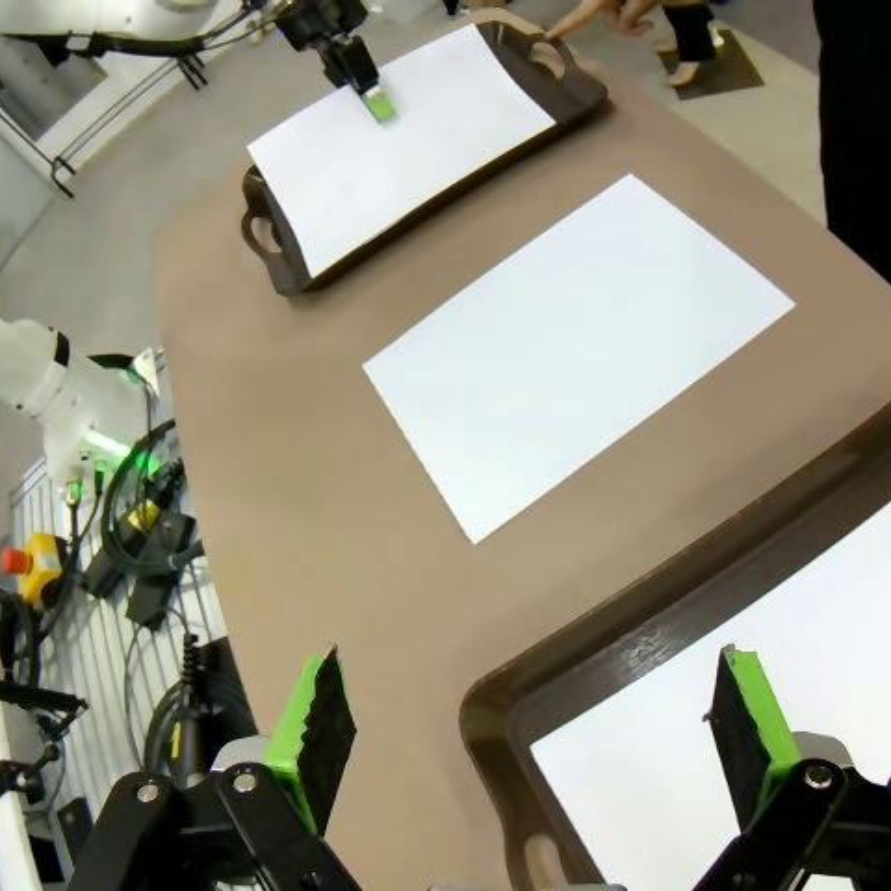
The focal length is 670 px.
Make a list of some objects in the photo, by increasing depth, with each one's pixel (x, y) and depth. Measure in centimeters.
- white paper sheet: [600, 322]; 52.0 cm
- brown plastic tray: [550, 75]; 67.1 cm
- white paper sheet: [340, 177]; 70.8 cm

